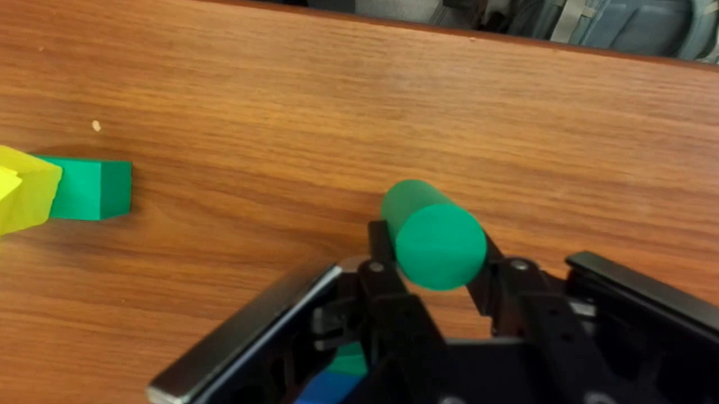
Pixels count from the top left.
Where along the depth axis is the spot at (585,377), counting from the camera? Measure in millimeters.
Around 74 mm.
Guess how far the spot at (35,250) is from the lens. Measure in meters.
Approximately 0.242 m.
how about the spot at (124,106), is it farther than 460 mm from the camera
No.
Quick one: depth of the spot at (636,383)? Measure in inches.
I'd say 4.2 in.
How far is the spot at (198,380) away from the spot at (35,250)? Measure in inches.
Just about 8.9 in.
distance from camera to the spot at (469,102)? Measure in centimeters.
22.8 cm or so.
